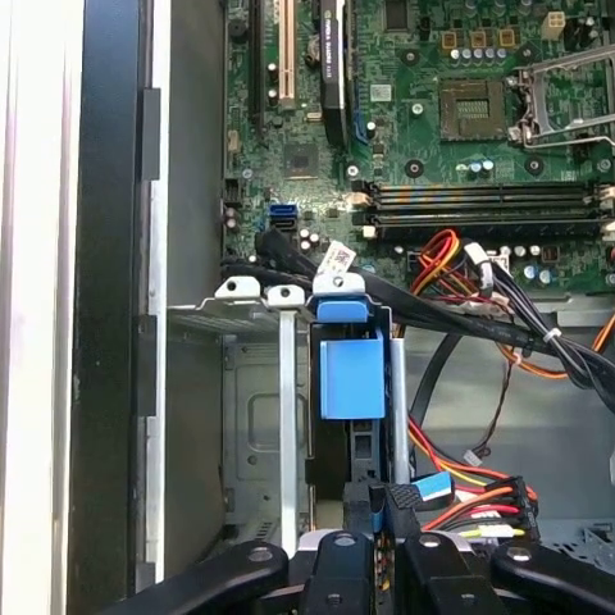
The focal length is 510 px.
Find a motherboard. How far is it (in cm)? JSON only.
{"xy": [376, 112], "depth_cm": 32.4}
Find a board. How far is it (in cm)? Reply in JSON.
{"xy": [404, 76], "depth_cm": 32.5}
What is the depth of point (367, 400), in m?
0.168
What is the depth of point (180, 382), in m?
0.240
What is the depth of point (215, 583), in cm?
9.3
